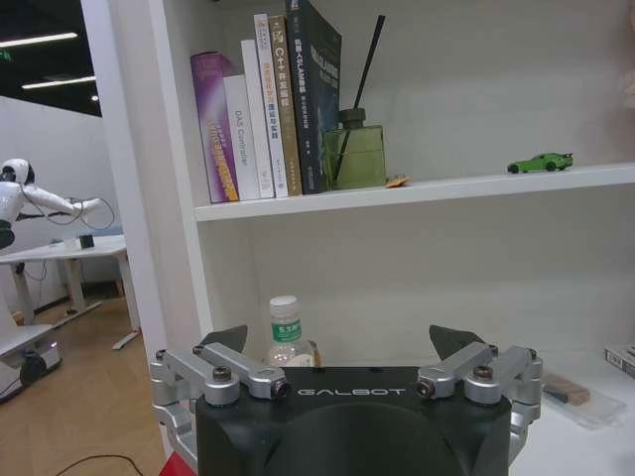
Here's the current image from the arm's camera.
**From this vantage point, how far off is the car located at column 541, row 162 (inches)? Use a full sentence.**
The car located at column 541, row 162 is at a depth of 20.6 in.

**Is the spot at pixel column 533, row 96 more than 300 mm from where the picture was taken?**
Yes.

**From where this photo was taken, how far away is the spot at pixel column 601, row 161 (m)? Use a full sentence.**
Relative to the camera, the spot at pixel column 601, row 161 sits at a depth of 0.660 m.

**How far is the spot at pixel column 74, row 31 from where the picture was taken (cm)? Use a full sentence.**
The spot at pixel column 74, row 31 lies at roughly 516.1 cm from the camera.

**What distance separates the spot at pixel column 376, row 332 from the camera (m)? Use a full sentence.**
The z-distance from the camera to the spot at pixel column 376, row 332 is 0.755 m.

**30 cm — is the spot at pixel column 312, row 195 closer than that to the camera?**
No.

